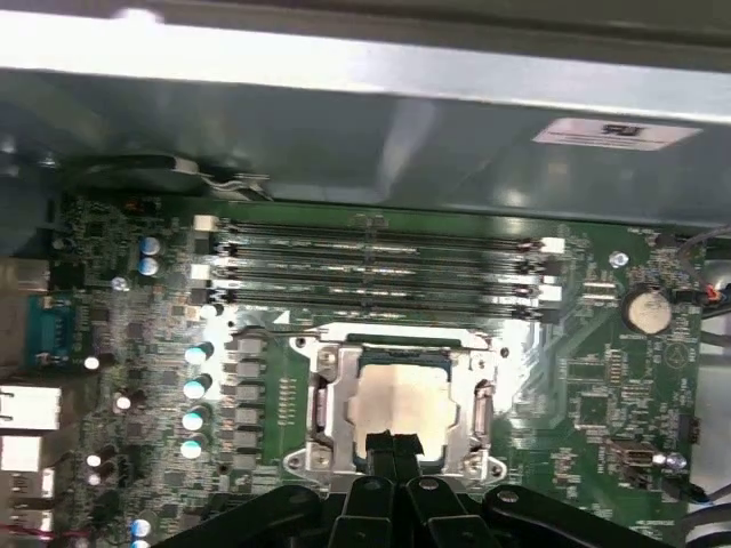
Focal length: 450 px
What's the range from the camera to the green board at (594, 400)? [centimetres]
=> The camera sees the green board at (594, 400) at a depth of 21.5 cm.
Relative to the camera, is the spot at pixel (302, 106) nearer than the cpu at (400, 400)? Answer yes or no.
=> yes
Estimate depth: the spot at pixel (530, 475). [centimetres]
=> The spot at pixel (530, 475) lies at roughly 21.4 cm from the camera.
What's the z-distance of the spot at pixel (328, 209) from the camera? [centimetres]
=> Relative to the camera, the spot at pixel (328, 209) sits at a depth of 20.8 cm.
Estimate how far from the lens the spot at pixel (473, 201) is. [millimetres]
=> The distance between the lens and the spot at pixel (473, 201) is 191 mm.
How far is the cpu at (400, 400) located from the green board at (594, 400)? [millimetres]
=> The 3D distance between the cpu at (400, 400) and the green board at (594, 400) comes to 95 mm.
